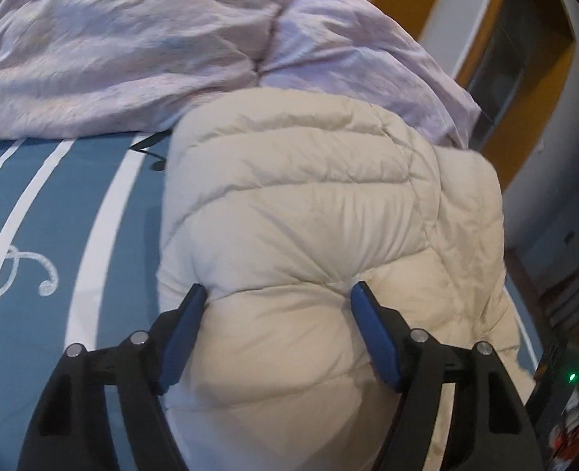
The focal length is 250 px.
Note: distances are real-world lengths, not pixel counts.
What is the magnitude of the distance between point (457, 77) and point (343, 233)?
0.76 metres

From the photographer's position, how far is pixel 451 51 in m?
0.43

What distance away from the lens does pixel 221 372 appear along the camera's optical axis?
82 millimetres

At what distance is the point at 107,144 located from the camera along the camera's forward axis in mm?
262

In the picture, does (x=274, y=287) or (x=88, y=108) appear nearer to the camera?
(x=274, y=287)

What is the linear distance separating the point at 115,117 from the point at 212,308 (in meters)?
0.32

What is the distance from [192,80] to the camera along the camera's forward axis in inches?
11.08

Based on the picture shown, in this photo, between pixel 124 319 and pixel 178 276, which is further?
pixel 124 319

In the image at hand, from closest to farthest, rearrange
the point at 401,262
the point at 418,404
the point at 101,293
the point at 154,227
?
the point at 418,404, the point at 401,262, the point at 101,293, the point at 154,227

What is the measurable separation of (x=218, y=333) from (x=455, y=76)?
2.697 feet

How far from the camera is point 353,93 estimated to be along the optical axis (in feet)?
1.13

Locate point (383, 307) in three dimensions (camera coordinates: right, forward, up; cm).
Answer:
(3.9, 9.4, -3.0)

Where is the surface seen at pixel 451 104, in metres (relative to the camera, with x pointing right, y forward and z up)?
(0.370, 0.415, 0.288)

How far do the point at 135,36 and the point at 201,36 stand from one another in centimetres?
9.8

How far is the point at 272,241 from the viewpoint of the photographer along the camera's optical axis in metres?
0.10

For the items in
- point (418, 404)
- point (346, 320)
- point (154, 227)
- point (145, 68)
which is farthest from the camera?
point (145, 68)

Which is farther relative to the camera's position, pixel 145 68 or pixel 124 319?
pixel 145 68

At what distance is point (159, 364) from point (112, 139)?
0.35m

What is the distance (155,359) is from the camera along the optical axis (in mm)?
64

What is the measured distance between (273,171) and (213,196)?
3.1cm

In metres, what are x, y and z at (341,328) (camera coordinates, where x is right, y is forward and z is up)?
(0.023, 0.101, -0.041)

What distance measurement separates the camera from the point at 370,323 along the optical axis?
0.303ft

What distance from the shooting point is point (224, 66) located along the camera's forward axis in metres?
0.30
